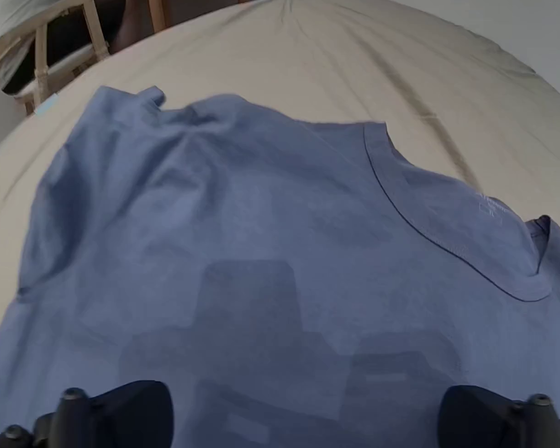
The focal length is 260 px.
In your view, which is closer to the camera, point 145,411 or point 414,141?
point 145,411

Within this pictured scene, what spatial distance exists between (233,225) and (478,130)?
0.284m

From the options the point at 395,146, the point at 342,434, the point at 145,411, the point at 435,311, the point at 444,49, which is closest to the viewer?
the point at 145,411

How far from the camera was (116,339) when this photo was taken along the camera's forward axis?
0.423 feet

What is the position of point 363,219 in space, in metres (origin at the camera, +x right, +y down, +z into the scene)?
(0.055, -0.004, 0.167)

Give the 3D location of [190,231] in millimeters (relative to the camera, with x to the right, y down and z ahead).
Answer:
(-57, 4, 160)

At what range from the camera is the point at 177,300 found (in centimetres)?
14.0

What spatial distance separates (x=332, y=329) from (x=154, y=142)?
0.557ft

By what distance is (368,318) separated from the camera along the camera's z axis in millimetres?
135

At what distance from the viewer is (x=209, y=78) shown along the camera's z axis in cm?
25.4

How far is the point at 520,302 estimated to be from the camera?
0.429 ft

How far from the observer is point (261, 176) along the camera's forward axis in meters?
0.160

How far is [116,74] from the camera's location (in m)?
0.293

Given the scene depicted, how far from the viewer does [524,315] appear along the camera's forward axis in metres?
0.125

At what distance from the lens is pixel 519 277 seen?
140 millimetres

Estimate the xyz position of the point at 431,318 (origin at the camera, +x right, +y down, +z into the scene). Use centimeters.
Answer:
(9.1, 5.6, 13.1)

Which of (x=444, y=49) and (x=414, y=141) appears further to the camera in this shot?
(x=444, y=49)

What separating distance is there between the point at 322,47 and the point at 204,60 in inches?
6.21

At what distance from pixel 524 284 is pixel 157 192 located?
27.1cm

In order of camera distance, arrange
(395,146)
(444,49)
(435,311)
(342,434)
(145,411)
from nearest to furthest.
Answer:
1. (145,411)
2. (342,434)
3. (435,311)
4. (395,146)
5. (444,49)

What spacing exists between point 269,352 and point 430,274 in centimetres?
11.2

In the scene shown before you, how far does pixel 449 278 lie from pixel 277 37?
1.280 feet
